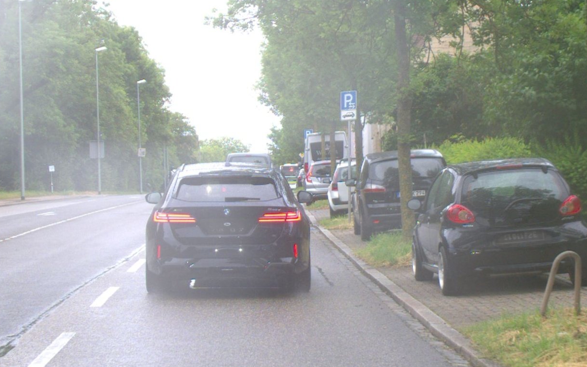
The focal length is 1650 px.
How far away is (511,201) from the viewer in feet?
58.2

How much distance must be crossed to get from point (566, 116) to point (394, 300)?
48.0ft

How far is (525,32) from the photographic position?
86.6 feet

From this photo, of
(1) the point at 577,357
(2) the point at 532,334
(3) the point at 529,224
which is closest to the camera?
(1) the point at 577,357

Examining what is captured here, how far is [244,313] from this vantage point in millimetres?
17601

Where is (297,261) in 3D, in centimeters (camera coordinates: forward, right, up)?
(1772, 4, -83)

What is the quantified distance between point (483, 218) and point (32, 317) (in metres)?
4.97

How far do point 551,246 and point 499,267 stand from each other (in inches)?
23.7

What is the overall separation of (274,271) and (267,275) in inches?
5.3

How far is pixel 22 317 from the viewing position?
55.1ft

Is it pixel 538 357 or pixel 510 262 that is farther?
pixel 510 262

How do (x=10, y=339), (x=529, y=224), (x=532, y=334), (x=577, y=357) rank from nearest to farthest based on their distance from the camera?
(x=577, y=357), (x=532, y=334), (x=10, y=339), (x=529, y=224)

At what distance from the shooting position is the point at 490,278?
1807cm

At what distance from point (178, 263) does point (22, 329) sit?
2.83 metres

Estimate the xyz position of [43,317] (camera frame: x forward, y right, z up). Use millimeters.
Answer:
(16285, -2480, -1325)

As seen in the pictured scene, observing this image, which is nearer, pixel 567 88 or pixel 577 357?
pixel 577 357

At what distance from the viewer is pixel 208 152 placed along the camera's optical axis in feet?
58.1

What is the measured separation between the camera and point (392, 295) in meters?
19.0

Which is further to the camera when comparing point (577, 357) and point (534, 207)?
point (534, 207)

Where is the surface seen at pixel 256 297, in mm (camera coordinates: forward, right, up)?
(17830, -399, -1228)

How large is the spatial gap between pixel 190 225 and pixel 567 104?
14.5m

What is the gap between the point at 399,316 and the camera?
697 inches

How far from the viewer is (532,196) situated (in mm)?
17747
